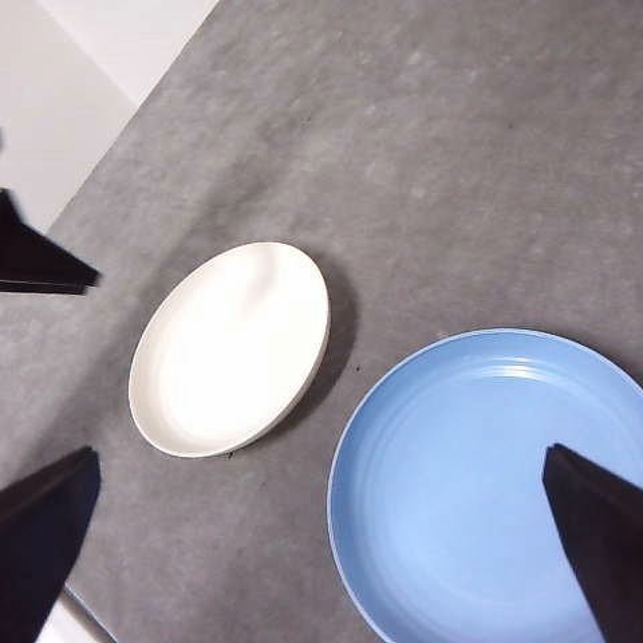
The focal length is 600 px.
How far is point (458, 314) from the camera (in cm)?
43.7
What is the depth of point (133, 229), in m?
0.710
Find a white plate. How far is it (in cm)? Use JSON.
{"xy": [232, 348], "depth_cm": 52.7}
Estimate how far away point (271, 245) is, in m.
0.537
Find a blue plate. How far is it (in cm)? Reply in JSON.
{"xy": [505, 489], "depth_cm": 35.6}
